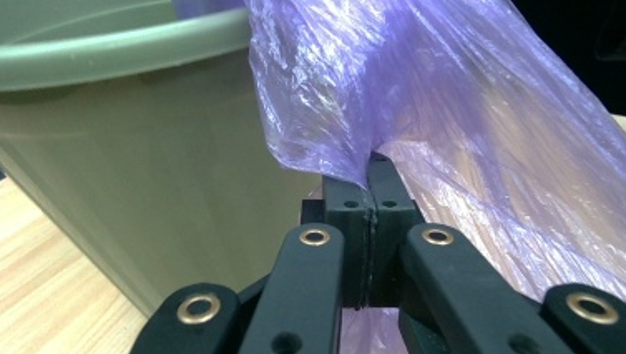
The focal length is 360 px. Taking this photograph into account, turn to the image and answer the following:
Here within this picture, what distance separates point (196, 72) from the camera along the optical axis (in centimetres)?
11.8

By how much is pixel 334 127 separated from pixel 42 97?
87 millimetres

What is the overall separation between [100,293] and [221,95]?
23.6 centimetres

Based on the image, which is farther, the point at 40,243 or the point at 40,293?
the point at 40,243

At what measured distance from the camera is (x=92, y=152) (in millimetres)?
124

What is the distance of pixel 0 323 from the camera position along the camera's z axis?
26.3 centimetres

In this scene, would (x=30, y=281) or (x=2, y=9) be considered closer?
(x=2, y=9)

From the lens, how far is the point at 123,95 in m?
0.113

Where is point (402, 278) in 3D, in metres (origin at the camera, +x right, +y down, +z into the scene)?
(0.020, 0.023, 0.081)

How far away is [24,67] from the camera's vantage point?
0.097 meters

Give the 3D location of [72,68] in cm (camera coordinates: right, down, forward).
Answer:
(-6.4, -2.9, 9.7)

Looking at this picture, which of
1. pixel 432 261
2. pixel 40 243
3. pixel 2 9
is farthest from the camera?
pixel 40 243

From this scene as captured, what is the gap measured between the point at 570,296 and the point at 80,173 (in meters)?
0.145

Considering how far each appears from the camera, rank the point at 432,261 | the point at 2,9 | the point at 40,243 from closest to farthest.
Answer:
the point at 432,261, the point at 2,9, the point at 40,243

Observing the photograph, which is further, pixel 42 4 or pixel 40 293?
pixel 40 293

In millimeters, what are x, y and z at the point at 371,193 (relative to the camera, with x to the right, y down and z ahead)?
(15, 4, 94)

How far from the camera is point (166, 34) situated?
0.334 feet

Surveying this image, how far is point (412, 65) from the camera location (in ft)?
0.420

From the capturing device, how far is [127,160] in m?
0.130

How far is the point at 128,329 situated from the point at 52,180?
0.560 feet

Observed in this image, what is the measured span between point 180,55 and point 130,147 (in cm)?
4.2

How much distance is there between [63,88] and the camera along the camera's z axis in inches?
4.23

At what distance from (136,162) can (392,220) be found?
9.7 centimetres
